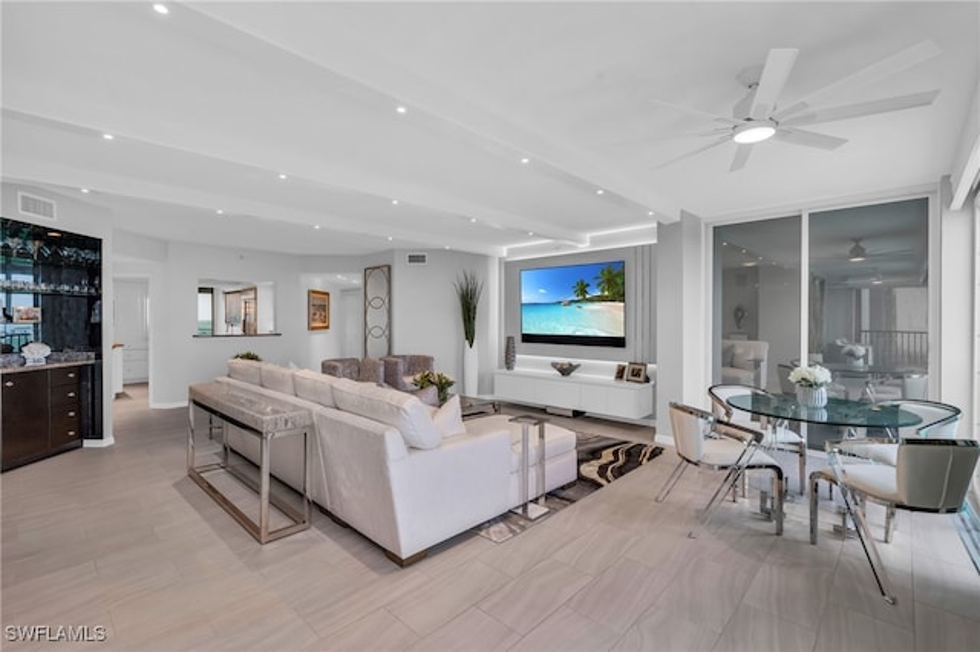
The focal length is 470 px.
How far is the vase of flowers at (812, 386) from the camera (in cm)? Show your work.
Opposite edges: (788, 378), (832, 378)
True size ≈ 32.4 cm
Size in pixels = 832 − 788 = 44 px
Depth = focal length × true size / size in pixels = 470 × 32.4 / 44 = 346.1 cm
